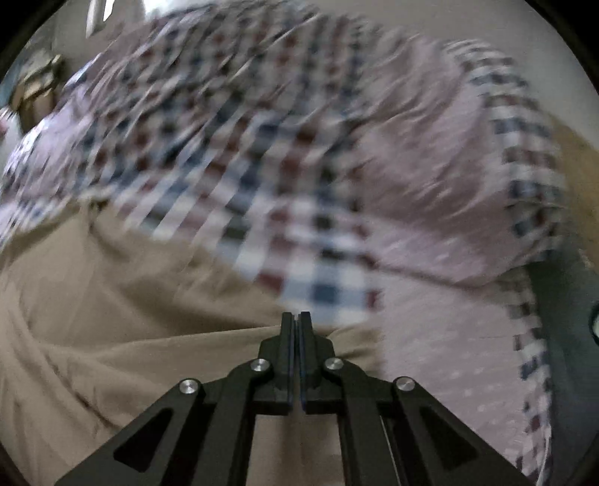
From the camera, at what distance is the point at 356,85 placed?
0.33m

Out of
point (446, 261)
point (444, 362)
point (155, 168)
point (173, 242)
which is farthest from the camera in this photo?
point (155, 168)

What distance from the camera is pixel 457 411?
136 mm

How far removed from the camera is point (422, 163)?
0.27 m

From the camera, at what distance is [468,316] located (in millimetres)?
208

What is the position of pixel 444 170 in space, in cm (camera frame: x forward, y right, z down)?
(24.3, 19.8, -12.0)

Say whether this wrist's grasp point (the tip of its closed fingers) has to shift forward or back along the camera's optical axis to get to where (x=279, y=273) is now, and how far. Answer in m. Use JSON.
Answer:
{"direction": "forward", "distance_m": 0.080}

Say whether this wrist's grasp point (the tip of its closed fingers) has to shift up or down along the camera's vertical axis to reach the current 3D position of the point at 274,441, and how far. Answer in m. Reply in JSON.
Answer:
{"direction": "down", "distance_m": 0.081}

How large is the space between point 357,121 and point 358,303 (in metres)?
0.26

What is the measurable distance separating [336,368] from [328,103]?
0.38 meters

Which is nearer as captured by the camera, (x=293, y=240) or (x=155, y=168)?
(x=293, y=240)

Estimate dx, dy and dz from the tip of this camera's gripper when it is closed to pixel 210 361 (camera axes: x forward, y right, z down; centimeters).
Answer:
(1.1, -6.0, 3.3)

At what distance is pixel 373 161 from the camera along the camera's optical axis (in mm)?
268

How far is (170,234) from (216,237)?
0.05m

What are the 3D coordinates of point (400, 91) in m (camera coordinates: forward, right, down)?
(0.286, 0.180, -0.288)

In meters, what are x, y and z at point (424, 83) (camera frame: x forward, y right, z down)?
(0.260, 0.222, -0.304)

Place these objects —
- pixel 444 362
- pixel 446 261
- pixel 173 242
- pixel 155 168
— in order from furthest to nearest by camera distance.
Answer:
pixel 155 168, pixel 446 261, pixel 173 242, pixel 444 362

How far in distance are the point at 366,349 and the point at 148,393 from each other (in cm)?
16.6

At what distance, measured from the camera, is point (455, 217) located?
25.0 centimetres

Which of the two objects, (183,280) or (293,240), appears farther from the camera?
(293,240)

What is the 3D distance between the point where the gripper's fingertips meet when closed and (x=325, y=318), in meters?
0.06

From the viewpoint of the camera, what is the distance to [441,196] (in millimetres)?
253

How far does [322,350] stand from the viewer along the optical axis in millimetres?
88

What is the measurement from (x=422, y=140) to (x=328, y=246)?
0.743ft

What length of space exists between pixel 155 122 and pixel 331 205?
0.987 ft

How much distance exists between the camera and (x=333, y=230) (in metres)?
0.25

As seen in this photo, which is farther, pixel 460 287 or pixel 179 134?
pixel 179 134
